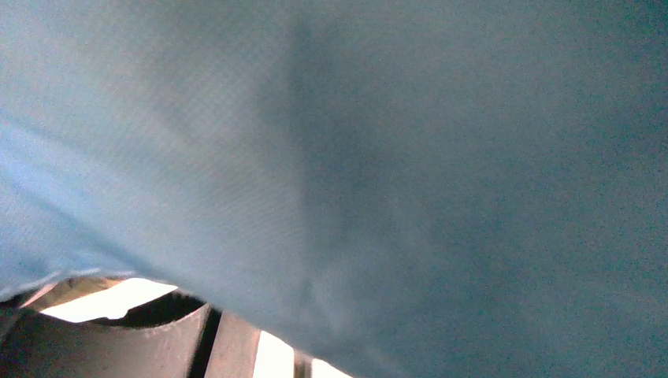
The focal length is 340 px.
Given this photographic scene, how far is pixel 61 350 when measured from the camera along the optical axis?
36mm

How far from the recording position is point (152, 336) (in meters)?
0.05

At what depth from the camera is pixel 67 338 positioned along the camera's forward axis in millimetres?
38

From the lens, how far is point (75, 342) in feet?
0.13

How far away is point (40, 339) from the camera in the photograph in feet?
0.11

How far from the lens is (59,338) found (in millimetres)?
36

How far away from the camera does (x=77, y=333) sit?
0.04 metres

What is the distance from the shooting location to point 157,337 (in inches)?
2.01
